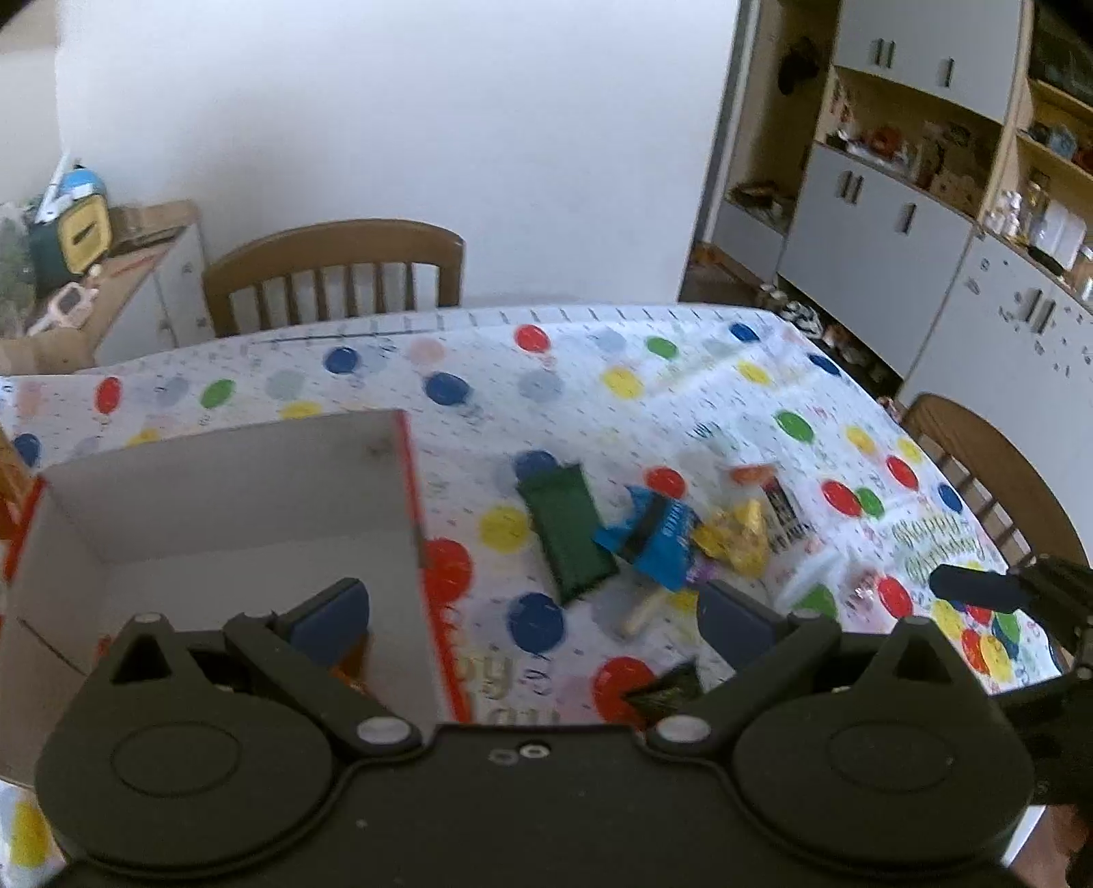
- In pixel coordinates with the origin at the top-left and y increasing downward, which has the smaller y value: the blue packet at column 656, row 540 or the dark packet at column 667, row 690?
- the blue packet
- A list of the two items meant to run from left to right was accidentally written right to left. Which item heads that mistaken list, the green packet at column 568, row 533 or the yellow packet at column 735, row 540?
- the yellow packet
